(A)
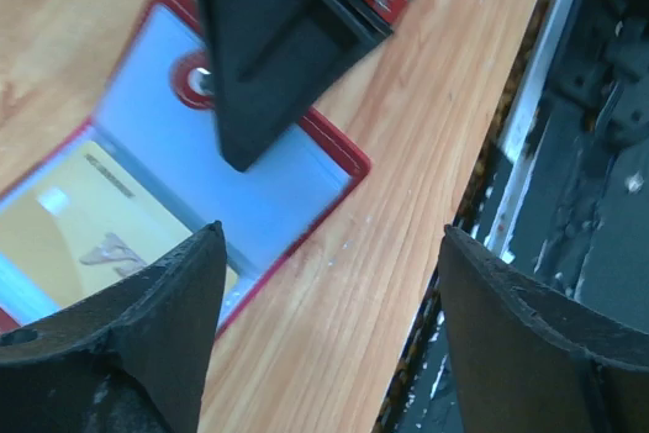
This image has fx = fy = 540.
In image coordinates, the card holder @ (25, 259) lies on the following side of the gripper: left.
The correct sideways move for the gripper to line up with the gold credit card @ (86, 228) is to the left.
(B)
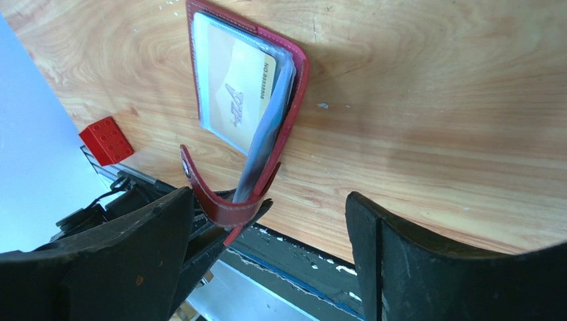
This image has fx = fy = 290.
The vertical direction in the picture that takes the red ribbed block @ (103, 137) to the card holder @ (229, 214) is down.
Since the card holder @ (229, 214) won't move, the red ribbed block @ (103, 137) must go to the right in the image to meet it.
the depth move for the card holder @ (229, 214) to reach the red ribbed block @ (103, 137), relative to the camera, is farther
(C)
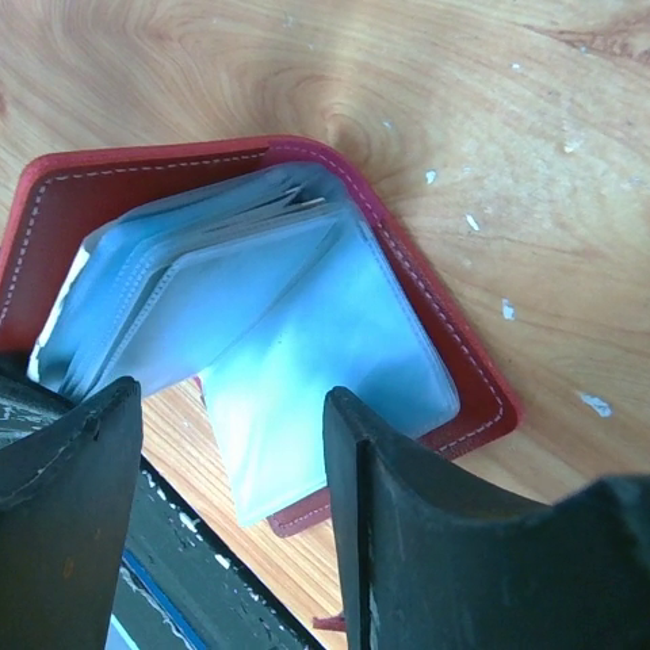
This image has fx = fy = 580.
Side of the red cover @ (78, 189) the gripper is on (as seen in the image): right
